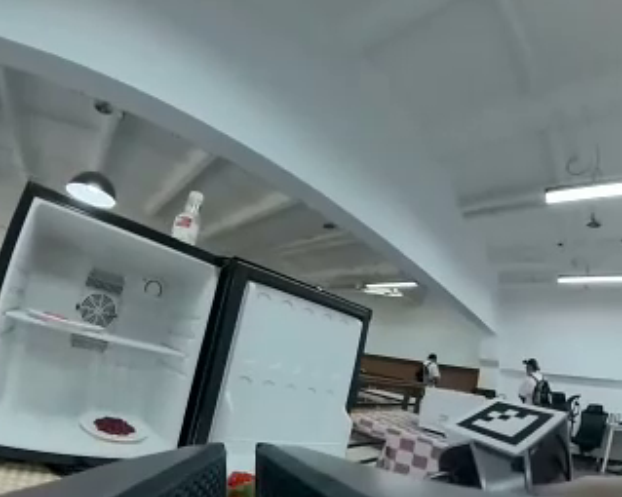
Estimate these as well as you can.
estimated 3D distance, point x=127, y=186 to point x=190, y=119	10.7 ft
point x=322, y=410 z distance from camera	2.1 ft
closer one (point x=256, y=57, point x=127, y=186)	point x=256, y=57
